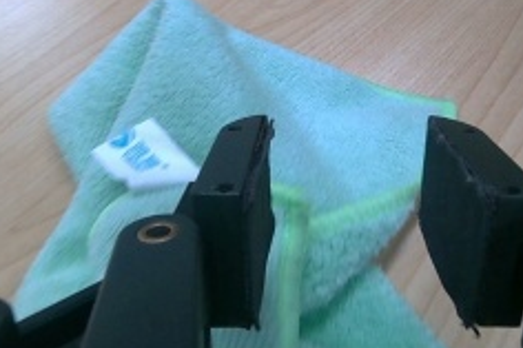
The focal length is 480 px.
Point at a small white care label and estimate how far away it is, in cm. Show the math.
Position in the image: (142, 158)
Endpoints: (125, 181), (169, 141)
Span in the image = sqrt((169 - 125)**2 + (181 - 141)**2) = 59 px
Real span ~ 2.1 cm
Distance = focal length * real span / span in the image = 480 * 2.1 / 59 = 17.1 cm
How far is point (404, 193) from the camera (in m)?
0.184
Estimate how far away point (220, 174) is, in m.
0.085
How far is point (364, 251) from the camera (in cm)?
17.2
